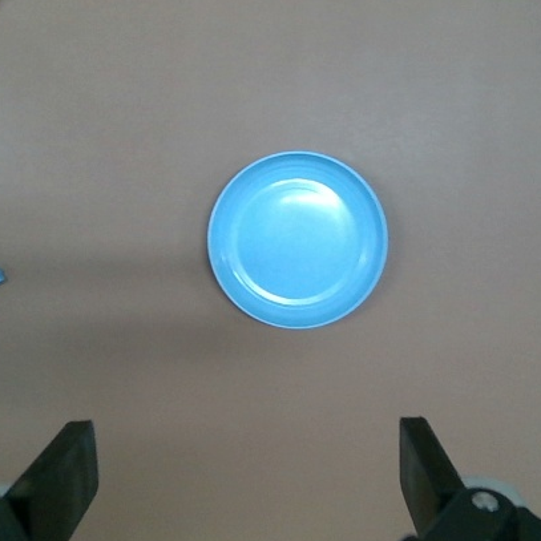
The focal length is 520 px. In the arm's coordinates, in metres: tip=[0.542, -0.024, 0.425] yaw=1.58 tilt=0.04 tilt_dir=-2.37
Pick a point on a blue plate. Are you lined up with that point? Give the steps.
Blue plate: pixel (299, 241)
Where the gripper would land: (279, 257)
Gap right in the image ~ 0.022 m
Gap up in the image ~ 0.018 m
Image right, in the arm's axes = (cos(yaw), sin(yaw)) = (cos(1.58), sin(1.58)) = (-0.009, 1.000)
Image up, in the arm's axes = (-sin(yaw), cos(yaw)) = (-1.000, -0.009)
Move = gap right * image right + gap up * image up = 0.022 * (-0.009, 1.000) + 0.018 * (-1.000, -0.009) = (-0.018, 0.022) m
Goal = tip + move = (0.542, -0.024) + (-0.018, 0.022) = (0.524, -0.002) m
Length of the move = sqrt((-0.018)**2 + 0.022**2) = 0.028 m
Lined up (within 0.02 m)? 0.028 >= 0.02, so no
